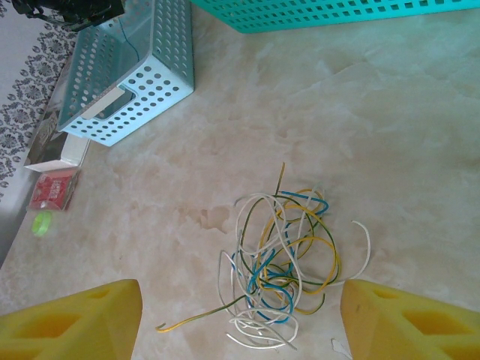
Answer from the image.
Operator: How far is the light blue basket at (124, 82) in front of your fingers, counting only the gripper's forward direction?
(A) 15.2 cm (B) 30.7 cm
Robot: B
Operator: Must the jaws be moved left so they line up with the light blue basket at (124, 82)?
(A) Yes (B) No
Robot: A
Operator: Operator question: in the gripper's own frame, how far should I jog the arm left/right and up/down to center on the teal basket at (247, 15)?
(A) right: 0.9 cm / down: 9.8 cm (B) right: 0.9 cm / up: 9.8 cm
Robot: B
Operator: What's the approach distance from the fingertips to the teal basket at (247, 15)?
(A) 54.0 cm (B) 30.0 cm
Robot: B
